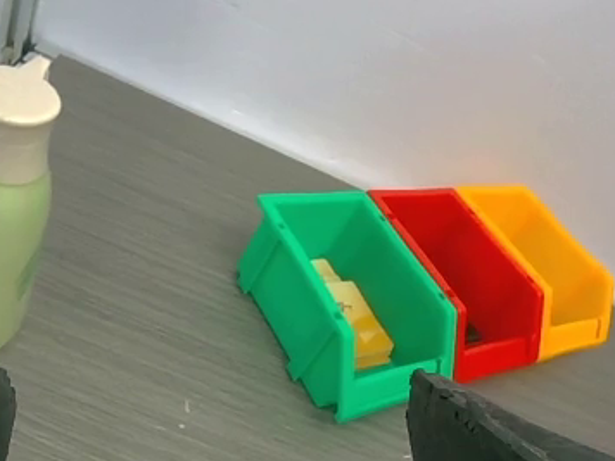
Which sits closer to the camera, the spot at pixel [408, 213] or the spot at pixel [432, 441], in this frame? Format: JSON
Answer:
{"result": "spot at pixel [432, 441]"}
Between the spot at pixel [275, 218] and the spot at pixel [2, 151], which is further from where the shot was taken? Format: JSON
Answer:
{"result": "spot at pixel [275, 218]"}
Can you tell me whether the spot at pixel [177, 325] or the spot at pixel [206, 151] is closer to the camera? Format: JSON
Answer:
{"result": "spot at pixel [177, 325]"}
